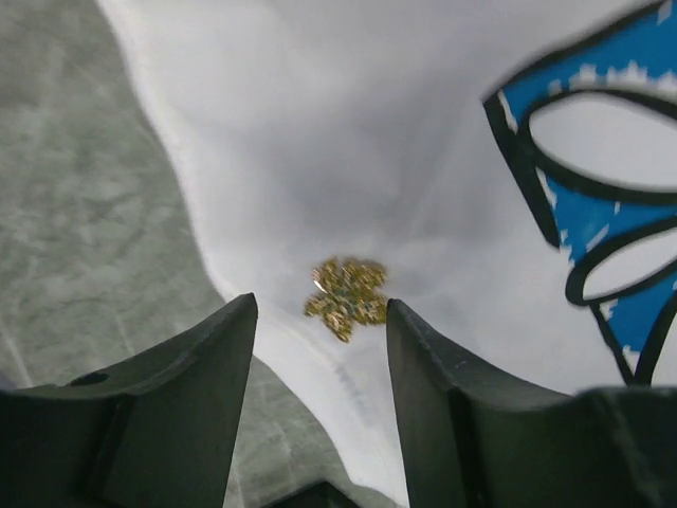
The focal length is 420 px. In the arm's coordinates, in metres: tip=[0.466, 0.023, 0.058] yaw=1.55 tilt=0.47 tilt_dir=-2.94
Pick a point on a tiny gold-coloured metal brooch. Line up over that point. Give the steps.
Tiny gold-coloured metal brooch: at (346, 301)
Spot straight below the gripper: (336, 257)
Gap right in the picture ~ 0.005 m
Gap up in the picture ~ -0.023 m
Picture right, in the arm's axes = (cos(yaw), sin(yaw)) = (cos(1.55), sin(1.55)) = (0.021, 1.000)
Picture up, in the arm's axes = (-sin(yaw), cos(yaw)) = (-1.000, 0.021)
Move = gap right * picture right + gap up * picture up = 0.005 * (0.021, 1.000) + (-0.023) * (-1.000, 0.021) = (0.023, 0.005) m
Goal = tip + move = (0.466, 0.023) + (0.023, 0.005) = (0.489, 0.028) m
Distance to move = sqrt(0.023**2 + 0.005**2) = 0.024 m
Lined up to begin with (within 0.02 m)? 0.024 >= 0.02, so no
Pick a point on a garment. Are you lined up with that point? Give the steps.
Garment: at (328, 129)
Spot straight below the gripper: (336, 257)
Gap right in the picture ~ -0.002 m
Gap up in the picture ~ 0.057 m
Picture right, in the arm's axes = (cos(yaw), sin(yaw)) = (cos(1.55), sin(1.55)) = (0.021, 1.000)
Picture up, in the arm's axes = (-sin(yaw), cos(yaw)) = (-1.000, 0.021)
Move = gap right * picture right + gap up * picture up = -0.002 * (0.021, 1.000) + 0.057 * (-1.000, 0.021) = (-0.057, -0.001) m
Goal = tip + move = (0.466, 0.023) + (-0.057, -0.001) = (0.409, 0.022) m
Distance to move = sqrt((-0.057)**2 + (-0.001)**2) = 0.057 m
Lined up (within 0.02 m)? 0.057 >= 0.02, so no
